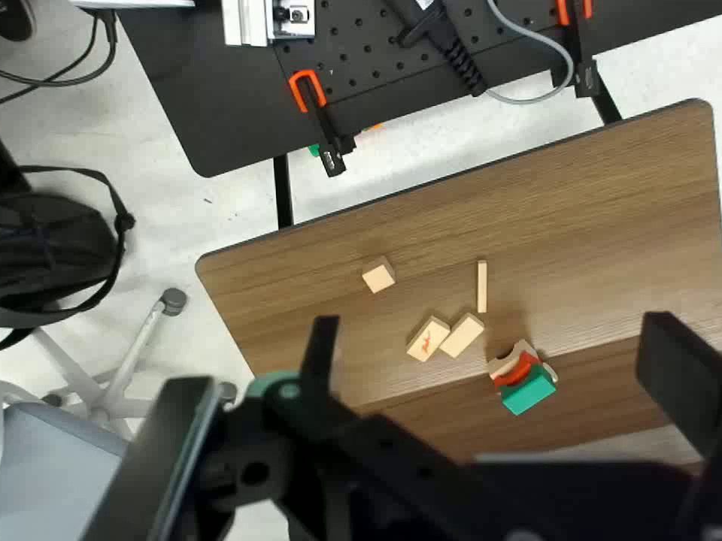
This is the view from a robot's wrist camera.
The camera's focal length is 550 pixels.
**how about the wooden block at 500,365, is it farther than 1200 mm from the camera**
no

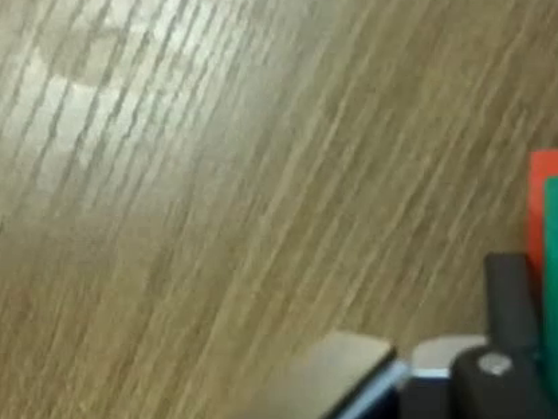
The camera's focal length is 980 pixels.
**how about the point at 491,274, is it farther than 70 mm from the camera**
yes

